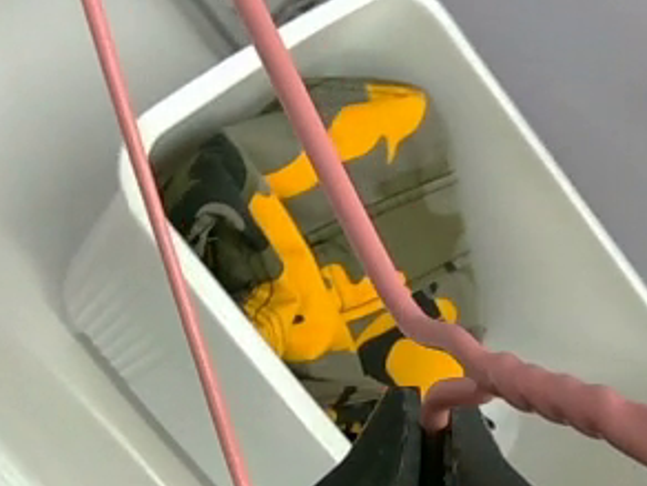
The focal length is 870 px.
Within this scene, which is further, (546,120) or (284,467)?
(546,120)

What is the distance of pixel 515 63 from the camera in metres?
0.617

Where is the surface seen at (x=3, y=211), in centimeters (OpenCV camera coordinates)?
(-18.1, -1.7, 51.7)

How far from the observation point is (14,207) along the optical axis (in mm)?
522

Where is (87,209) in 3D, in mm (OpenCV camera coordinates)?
(-142, -19, 548)

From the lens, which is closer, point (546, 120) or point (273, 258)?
point (273, 258)

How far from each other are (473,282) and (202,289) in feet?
0.843

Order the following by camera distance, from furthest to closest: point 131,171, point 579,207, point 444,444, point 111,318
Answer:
point 579,207 > point 111,318 > point 131,171 > point 444,444

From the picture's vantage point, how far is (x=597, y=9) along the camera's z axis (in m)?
0.562

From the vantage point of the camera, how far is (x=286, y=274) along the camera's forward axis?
0.425m

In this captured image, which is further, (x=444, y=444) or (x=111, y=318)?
(x=111, y=318)

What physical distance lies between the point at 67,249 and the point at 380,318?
190 mm

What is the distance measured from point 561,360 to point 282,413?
0.303m

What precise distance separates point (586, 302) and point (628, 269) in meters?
0.040

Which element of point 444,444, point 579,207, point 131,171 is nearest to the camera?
point 444,444

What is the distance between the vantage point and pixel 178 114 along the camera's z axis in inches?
15.85

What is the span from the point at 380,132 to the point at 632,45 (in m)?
0.189

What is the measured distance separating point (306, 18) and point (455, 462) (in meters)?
0.402

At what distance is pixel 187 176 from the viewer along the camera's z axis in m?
0.407

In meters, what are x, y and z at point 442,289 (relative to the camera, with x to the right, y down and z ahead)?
(0.079, 0.031, 0.565)

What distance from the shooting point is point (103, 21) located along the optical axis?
590 mm

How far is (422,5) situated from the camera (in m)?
0.542

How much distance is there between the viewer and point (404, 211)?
543mm
